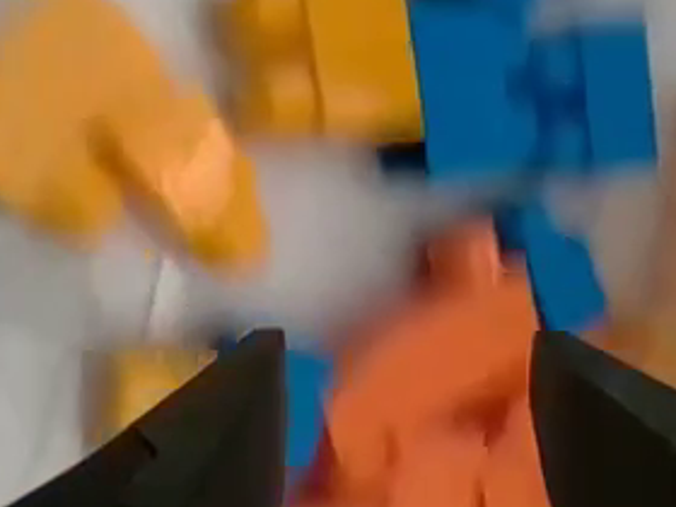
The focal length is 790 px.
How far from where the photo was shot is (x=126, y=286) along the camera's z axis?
0.253m

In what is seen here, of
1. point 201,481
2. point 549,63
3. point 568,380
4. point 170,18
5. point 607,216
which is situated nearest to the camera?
point 201,481

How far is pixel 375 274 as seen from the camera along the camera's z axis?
0.298 meters

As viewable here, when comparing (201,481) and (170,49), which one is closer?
(201,481)

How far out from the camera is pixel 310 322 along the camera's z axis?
285 millimetres

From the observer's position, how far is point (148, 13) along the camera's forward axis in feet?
0.833

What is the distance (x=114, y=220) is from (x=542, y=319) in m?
0.165

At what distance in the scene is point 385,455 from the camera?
10.54 inches

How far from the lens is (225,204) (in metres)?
0.236

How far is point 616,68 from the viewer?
1.030 ft

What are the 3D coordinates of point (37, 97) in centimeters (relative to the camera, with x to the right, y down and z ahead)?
(-8.1, -4.2, 20.8)

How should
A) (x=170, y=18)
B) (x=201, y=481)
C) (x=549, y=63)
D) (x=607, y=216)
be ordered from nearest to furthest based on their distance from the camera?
(x=201, y=481), (x=170, y=18), (x=549, y=63), (x=607, y=216)

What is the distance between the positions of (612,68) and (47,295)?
0.229m

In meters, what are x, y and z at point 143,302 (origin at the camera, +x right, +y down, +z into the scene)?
(-0.063, 0.016, 0.255)

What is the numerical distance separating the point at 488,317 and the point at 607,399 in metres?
0.205

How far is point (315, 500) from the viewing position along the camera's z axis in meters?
0.261

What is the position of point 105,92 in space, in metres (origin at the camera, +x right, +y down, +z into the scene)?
(-0.065, -0.045, 0.217)

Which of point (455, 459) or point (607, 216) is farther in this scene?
point (607, 216)

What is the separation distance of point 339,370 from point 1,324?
107 mm

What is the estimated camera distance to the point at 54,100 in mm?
210

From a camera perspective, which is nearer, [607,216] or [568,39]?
[568,39]

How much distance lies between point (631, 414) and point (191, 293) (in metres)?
0.201

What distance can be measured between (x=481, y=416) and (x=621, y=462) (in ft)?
0.705
